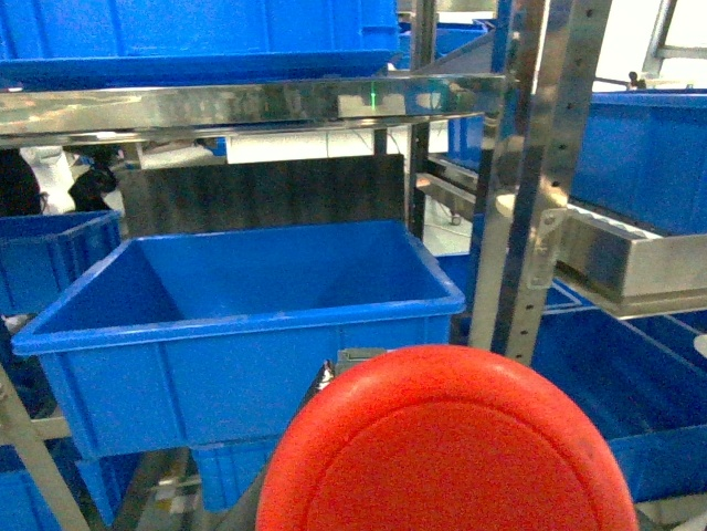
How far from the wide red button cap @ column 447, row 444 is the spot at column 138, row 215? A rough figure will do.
Going straight from the spot at column 138, row 215 to the wide red button cap @ column 447, row 444 covers 32 inches.
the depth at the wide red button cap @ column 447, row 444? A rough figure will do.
As far as I can tell, the wide red button cap @ column 447, row 444 is 3 inches from the camera.
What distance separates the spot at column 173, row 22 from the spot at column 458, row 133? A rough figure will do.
The segment joining the spot at column 173, row 22 and the spot at column 458, row 133 has a length of 37 inches.
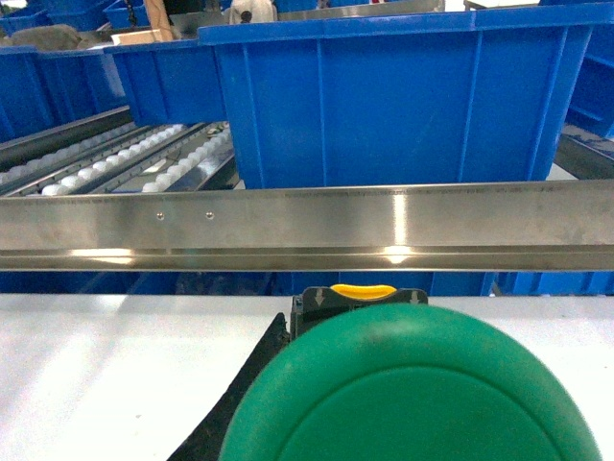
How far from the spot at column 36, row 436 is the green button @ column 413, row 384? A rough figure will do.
Going straight from the green button @ column 413, row 384 to the spot at column 36, row 436 covers 18 inches.
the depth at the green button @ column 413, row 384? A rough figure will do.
As far as I can tell, the green button @ column 413, row 384 is 3 inches from the camera.
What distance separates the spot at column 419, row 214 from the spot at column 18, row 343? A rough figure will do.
The segment joining the spot at column 419, row 214 and the spot at column 18, row 343 has a length of 21 inches.
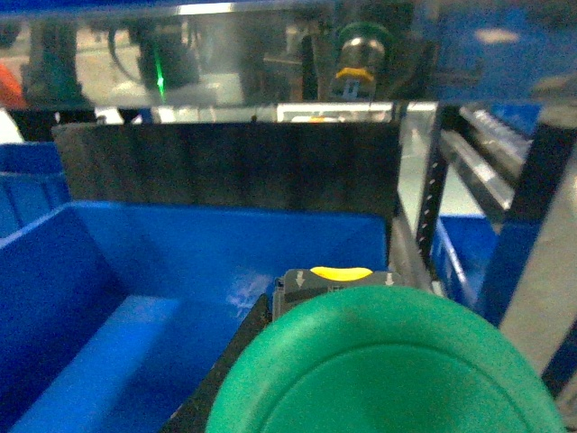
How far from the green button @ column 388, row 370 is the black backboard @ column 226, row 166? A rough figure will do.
Going straight from the black backboard @ column 226, row 166 to the green button @ column 388, row 370 covers 17 inches.
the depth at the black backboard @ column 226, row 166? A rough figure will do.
As far as I can tell, the black backboard @ column 226, row 166 is 19 inches from the camera.
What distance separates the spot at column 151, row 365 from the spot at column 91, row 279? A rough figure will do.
The segment joining the spot at column 151, row 365 and the spot at column 91, row 279 has a length of 8 inches.
